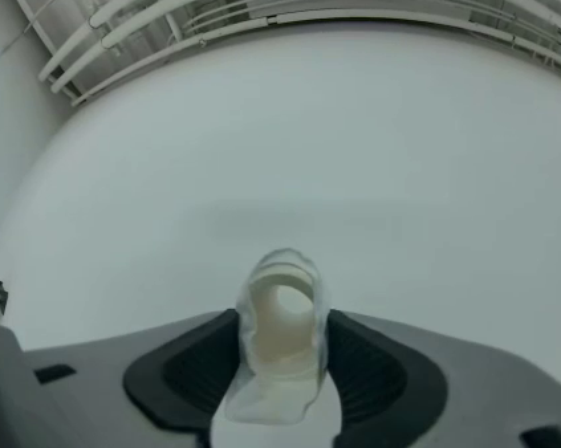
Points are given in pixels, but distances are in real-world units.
The direct distance between pixel (409, 202) and pixel (349, 86) works out to 37 centimeters.
Of pixel (101, 229) and pixel (207, 52), the one farther from the camera is pixel (207, 52).
Between pixel (349, 86) and pixel (409, 202), the object deeper in the scene is pixel (349, 86).
Seen from the camera, pixel (436, 172) lies at a depth of 27 centimeters.
As the crow flies, pixel (281, 150) to pixel (207, 52) is 109 centimeters.
Seen from the camera, pixel (281, 150) lies at a depth of 36 centimeters.
The distance from the camera to pixel (409, 106) is 36 centimeters.
